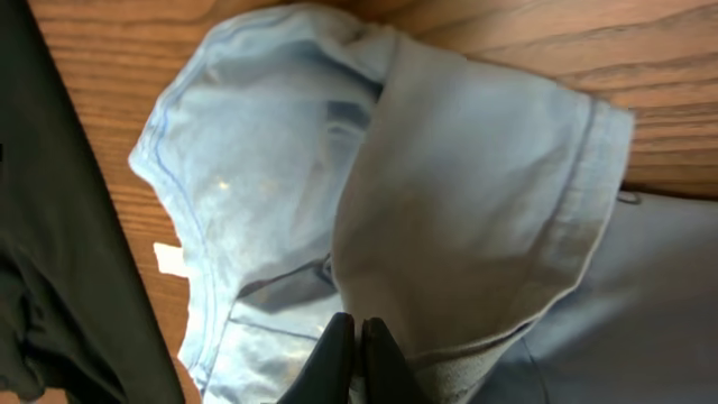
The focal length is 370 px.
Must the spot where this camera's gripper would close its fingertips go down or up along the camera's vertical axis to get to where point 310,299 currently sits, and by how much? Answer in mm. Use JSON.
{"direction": "down", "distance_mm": 27}

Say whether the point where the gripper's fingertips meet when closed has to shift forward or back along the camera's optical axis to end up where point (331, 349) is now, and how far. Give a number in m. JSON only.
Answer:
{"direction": "back", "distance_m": 0.023}

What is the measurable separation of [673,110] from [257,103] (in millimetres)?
182

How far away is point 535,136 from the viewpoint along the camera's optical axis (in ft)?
0.516

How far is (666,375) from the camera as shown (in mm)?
185

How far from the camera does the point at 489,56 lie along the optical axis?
0.152 meters

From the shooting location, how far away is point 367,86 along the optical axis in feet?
0.537

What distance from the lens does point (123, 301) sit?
28.3 cm

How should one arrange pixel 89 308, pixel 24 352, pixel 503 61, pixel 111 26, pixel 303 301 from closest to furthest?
pixel 503 61 → pixel 111 26 → pixel 303 301 → pixel 89 308 → pixel 24 352

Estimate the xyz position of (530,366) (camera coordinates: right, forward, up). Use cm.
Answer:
(9.3, 19.9, -9.0)

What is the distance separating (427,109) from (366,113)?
0.101ft

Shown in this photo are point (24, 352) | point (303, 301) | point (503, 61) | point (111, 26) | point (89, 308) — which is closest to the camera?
point (503, 61)

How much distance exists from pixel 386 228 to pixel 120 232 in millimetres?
203

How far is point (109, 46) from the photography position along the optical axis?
184mm

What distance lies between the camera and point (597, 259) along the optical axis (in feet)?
0.580

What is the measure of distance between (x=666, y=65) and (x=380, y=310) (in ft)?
0.483

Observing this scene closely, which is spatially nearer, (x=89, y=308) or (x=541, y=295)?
(x=541, y=295)

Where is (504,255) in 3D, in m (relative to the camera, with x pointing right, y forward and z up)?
(0.066, 0.167, -0.024)

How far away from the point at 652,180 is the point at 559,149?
0.161ft

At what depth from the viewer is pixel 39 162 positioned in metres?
0.224

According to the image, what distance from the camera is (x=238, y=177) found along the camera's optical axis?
0.208 m

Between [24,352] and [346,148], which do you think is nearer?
[346,148]

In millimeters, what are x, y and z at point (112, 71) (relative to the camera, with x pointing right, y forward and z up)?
(-131, 190, 69)

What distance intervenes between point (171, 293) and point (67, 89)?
0.506 feet

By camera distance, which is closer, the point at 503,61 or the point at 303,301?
the point at 503,61

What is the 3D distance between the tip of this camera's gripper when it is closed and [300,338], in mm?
190

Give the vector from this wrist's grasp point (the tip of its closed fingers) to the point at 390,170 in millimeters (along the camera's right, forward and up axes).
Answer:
(14, 59, 48)
